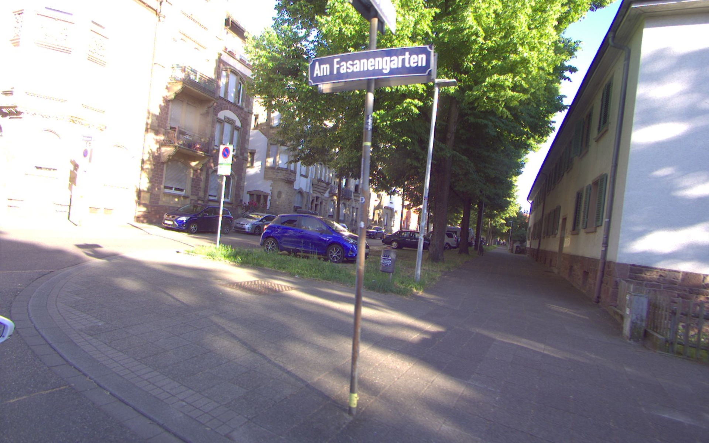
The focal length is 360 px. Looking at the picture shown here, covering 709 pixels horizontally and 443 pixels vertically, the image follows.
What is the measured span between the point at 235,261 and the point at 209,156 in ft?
50.6

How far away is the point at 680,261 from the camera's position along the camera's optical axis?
7679mm

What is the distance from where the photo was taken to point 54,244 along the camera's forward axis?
965 centimetres

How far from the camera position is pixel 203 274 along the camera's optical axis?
25.4 ft

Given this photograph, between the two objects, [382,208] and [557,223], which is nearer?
[557,223]

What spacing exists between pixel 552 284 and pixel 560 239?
18.2ft

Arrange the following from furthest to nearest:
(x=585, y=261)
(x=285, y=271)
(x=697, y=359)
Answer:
(x=585, y=261)
(x=285, y=271)
(x=697, y=359)

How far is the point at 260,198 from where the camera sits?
33946 millimetres

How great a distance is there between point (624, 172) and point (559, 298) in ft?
10.6

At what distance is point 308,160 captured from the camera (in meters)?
19.5

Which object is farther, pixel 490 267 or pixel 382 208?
pixel 382 208

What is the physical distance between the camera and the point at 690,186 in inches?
302

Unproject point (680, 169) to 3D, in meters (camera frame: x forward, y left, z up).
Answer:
(7.74, -6.89, 1.27)

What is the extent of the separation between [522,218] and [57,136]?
227ft

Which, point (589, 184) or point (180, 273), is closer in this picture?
point (180, 273)

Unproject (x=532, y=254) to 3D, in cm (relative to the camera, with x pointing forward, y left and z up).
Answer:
(3119, -1513, -190)

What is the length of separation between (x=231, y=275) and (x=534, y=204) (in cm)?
3550

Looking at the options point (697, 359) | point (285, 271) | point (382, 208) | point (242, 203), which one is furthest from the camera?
point (382, 208)

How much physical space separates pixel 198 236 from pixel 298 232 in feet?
30.5

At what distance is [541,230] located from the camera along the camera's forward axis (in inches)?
1063

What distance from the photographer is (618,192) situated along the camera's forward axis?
861 cm

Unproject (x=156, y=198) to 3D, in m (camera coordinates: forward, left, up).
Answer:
(21.24, 11.61, 1.86)

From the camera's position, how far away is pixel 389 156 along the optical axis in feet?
42.6
